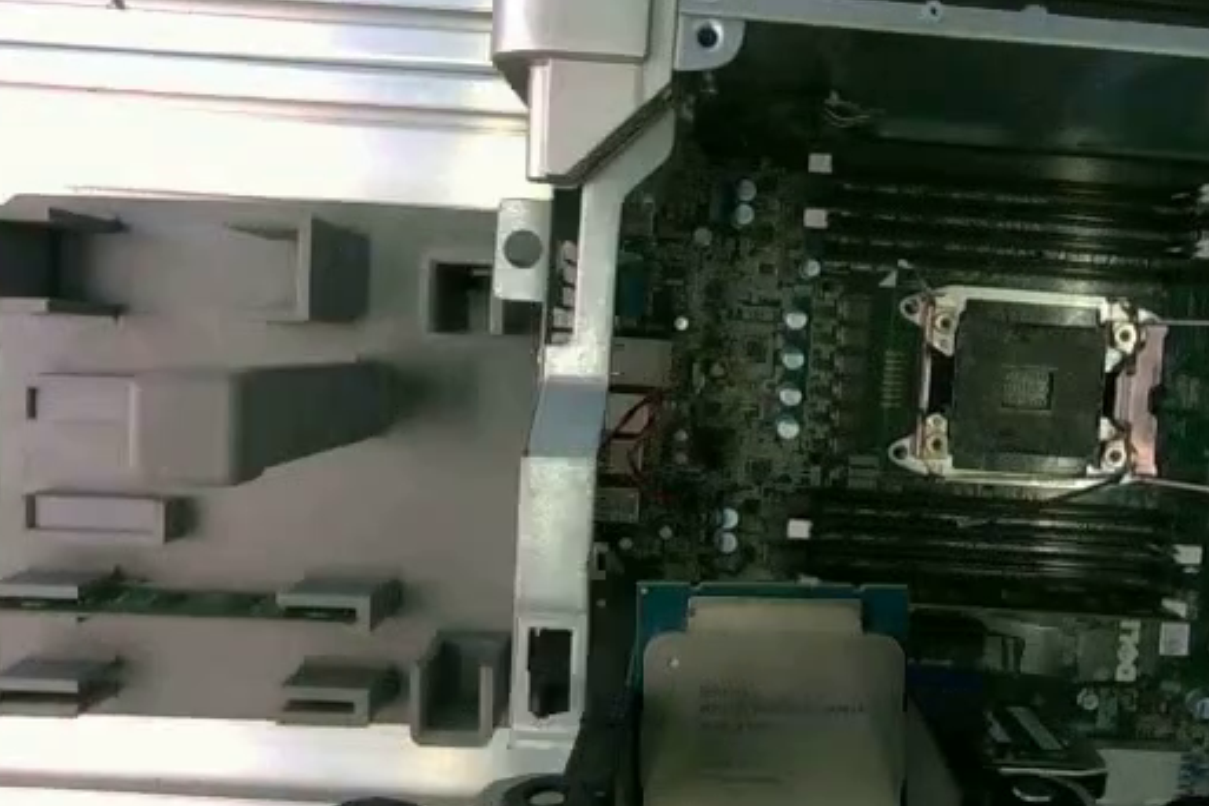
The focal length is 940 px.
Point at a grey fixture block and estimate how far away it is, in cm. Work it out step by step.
Pixel: (460, 682)
Endpoints: (459, 632), (459, 745)
Size in pixels = 745 − 632 = 113 px
Physical size ≈ 4.3 cm
Distance from the camera = focal length × physical size / size in pixels = 940 × 4.3 / 113 = 35.8 cm
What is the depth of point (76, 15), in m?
0.372
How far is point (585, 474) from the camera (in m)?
0.210
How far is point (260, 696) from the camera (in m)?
0.376
